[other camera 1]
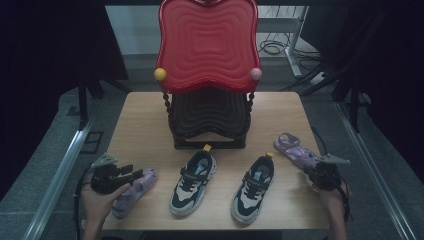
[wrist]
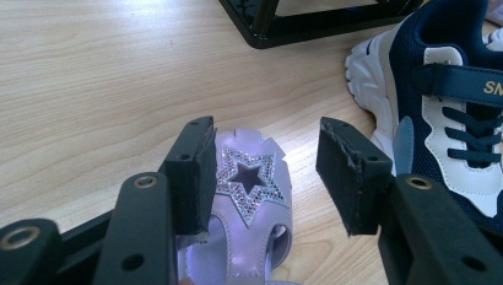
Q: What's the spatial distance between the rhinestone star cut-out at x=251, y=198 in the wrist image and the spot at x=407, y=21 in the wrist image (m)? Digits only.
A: 0.193
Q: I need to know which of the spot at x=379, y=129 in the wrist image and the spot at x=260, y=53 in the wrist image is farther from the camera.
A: spot at x=260, y=53 in the wrist image
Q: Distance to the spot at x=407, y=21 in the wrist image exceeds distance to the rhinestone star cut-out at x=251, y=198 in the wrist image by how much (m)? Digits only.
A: 0.079
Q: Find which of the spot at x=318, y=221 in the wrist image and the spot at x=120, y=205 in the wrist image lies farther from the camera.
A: spot at x=318, y=221 in the wrist image
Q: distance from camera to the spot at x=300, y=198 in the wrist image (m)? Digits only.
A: 0.195
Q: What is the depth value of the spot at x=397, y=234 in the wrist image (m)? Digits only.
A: 0.072
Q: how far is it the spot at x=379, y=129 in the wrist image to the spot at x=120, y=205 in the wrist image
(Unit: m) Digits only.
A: 0.217
